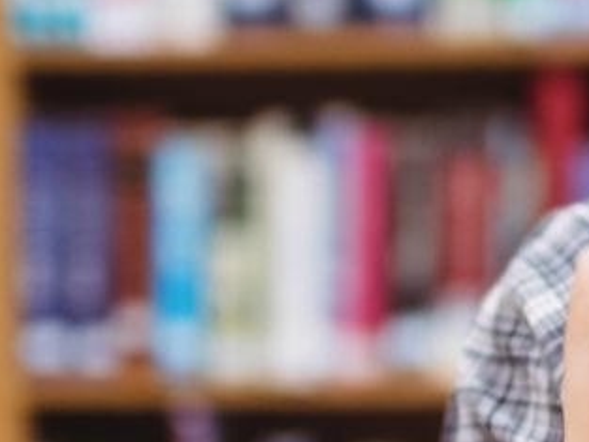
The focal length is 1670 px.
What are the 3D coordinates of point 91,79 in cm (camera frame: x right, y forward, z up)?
(-24, 219, 18)

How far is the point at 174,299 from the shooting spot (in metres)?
1.94

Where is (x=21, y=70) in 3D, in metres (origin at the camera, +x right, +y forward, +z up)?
(-0.30, 2.03, 0.17)

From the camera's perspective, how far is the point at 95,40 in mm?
1916

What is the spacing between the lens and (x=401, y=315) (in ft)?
6.20

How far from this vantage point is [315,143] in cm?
192

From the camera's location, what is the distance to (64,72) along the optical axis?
2.19 meters

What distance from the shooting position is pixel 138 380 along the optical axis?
1957mm

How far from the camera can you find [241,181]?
1.92 meters

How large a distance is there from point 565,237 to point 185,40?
102 cm

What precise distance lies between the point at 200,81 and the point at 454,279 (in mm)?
501

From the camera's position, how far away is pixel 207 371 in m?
1.94

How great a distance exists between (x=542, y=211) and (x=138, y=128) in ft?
1.53

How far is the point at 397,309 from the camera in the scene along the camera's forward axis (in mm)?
1891

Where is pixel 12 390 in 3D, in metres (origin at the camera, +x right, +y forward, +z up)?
(-0.31, 2.00, -0.19)
